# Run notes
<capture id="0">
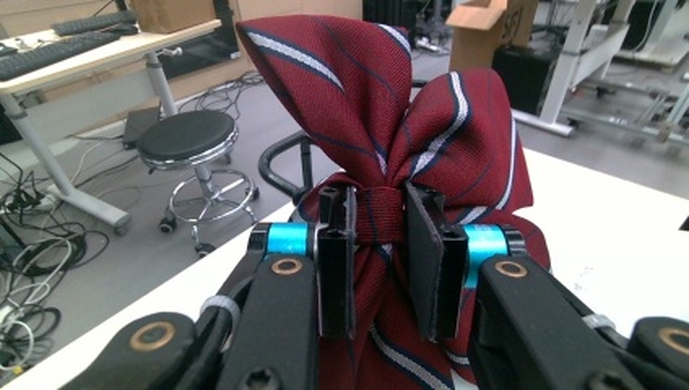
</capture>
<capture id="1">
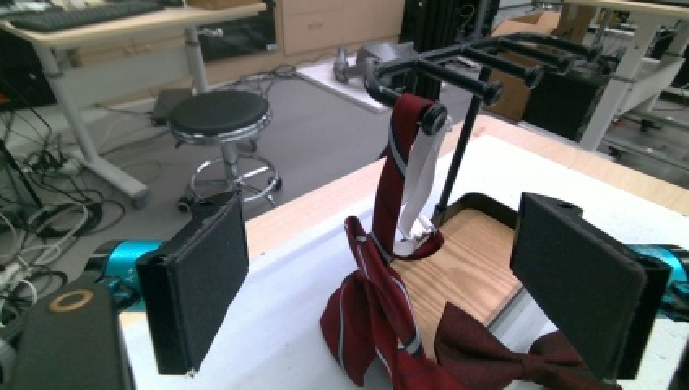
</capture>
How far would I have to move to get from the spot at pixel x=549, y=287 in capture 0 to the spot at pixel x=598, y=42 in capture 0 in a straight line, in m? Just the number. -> 2.43
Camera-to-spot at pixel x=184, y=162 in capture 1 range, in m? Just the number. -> 1.62
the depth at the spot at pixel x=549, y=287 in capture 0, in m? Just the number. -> 0.06
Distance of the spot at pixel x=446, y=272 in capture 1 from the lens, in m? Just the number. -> 0.31
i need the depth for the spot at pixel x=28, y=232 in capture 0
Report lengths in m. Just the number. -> 1.39
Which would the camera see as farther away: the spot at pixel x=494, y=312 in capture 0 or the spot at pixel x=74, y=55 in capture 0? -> spot at pixel x=74, y=55 in capture 0
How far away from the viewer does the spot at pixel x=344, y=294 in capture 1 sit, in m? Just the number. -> 0.24
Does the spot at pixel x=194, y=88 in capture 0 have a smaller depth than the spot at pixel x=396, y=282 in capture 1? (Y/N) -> N
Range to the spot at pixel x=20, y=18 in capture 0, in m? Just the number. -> 1.67
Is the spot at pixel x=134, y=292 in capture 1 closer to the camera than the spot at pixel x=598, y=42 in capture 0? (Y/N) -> Y
